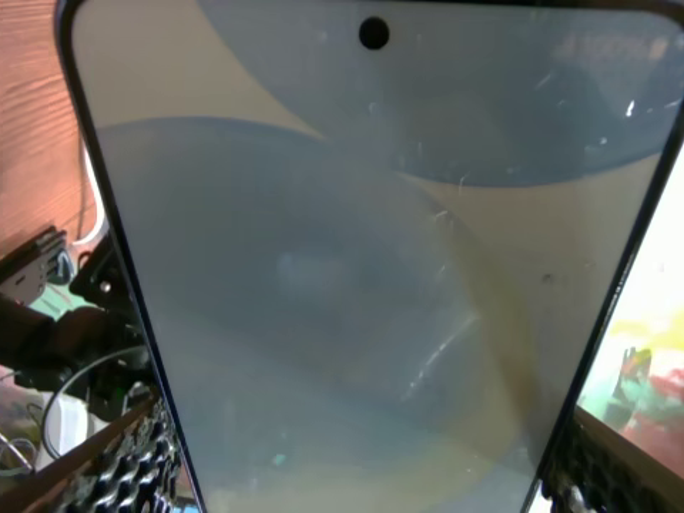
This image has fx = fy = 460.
closer to camera (pixel (429,359) vs pixel (643,287)) = pixel (429,359)
estimated 3D distance, pixel (429,359) to pixel (619,46) (millimeters) = 50
pixel (151,74) distance from lens (millimeters) = 58
range to pixel (619,46) (millimeters) = 50
